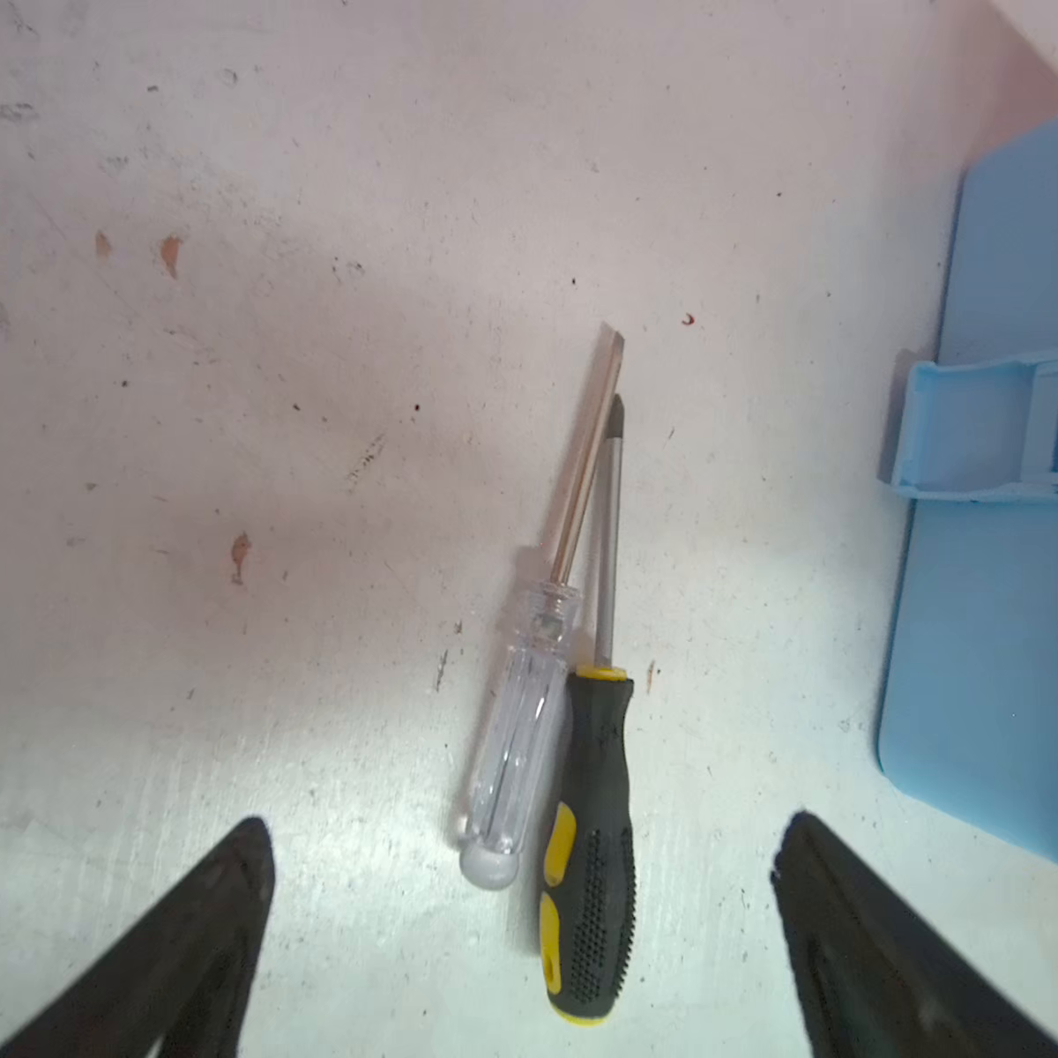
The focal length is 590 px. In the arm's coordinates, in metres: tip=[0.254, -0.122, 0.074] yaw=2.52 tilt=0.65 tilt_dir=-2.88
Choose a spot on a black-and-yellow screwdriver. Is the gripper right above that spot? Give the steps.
Black-and-yellow screwdriver: at (599, 724)
Going straight down, the gripper lands at: (402, 735)
Gap right in the image ≈ 0.052 m
Gap up in the image ≈ 0.000 m
Image right, in the arm's axes = (cos(yaw), sin(yaw)) = (cos(2.52), sin(2.52)) = (-0.813, 0.582)
Image up, in the arm's axes = (-sin(yaw), cos(yaw)) = (-0.582, -0.813)
Move = gap right × image right + gap up × image up = 0.052 × (-0.813, 0.582) + 0.000 × (-0.582, -0.813) = (-0.042, 0.030) m
New position = tip + move = (0.254, -0.122) + (-0.042, 0.030) = (0.212, -0.092) m
Distance to move = √((-0.042)² + 0.030²) = 0.052 m
Lined up (within 0.02 m)? 0.052 ≥ 0.02, so no
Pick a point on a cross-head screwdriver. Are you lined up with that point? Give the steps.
Cross-head screwdriver: at (588, 842)
Going straight down, the gripper lands at: (402, 735)
Gap right in the image ≈ 0.046 m
Gap up in the image ≈ -0.028 m
Image right, in the arm's axes = (cos(yaw), sin(yaw)) = (cos(2.52), sin(2.52)) = (-0.813, 0.582)
Image up, in the arm's axes = (-sin(yaw), cos(yaw)) = (-0.582, -0.813)
Move = gap right × image right + gap up × image up = 0.046 × (-0.813, 0.582) + (-0.028) × (-0.582, -0.813) = (-0.021, 0.050) m
New position = tip + move = (0.254, -0.122) + (-0.021, 0.050) = (0.233, -0.072) m
Distance to move = √((-0.021)² + 0.050²) = 0.054 m
Lined up (within 0.02 m)? 0.054 ≥ 0.02, so no
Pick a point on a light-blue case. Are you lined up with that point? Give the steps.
Light-blue case: at (1041, 597)
Going straight down, the gripper lands at: (402, 735)
Gap right in the image ≈ 0.193 m
Gap up in the image ≈ 0.029 m
Image right, in the arm's axes = (cos(yaw), sin(yaw)) = (cos(2.52), sin(2.52)) = (-0.813, 0.582)
Image up, in the arm's axes = (-sin(yaw), cos(yaw)) = (-0.582, -0.813)
Move = gap right × image right + gap up × image up = 0.193 × (-0.813, 0.582) + 0.029 × (-0.582, -0.813) = (-0.174, 0.089) m
New position = tip + move = (0.254, -0.122) + (-0.174, 0.089) = (0.080, -0.033) m
Distance to move = √((-0.174)² + 0.089²) = 0.195 m
Lined up (within 0.02 m)? 0.195 ≥ 0.02, so no
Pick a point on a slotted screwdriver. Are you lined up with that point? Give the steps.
Slotted screwdriver: at (516, 741)
Going straight down, the gripper lands at: (402, 735)
Gap right in the image ≈ 0.029 m
Gap up in the image ≈ -0.003 m
Image right, in the arm's axes = (cos(yaw), sin(yaw)) = (cos(2.52), sin(2.52)) = (-0.813, 0.582)
Image up, in the arm's axes = (-sin(yaw), cos(yaw)) = (-0.582, -0.813)
Move = gap right × image right + gap up × image up = 0.029 × (-0.813, 0.582) + (-0.003) × (-0.582, -0.813) = (-0.022, 0.019) m
New position = tip + move = (0.254, -0.122) + (-0.022, 0.019) = (0.232, -0.103) m
Distance to move = √((-0.022)² + 0.019²) = 0.029 m
Lined up (within 0.02 m)? 0.029 ≥ 0.02, so no
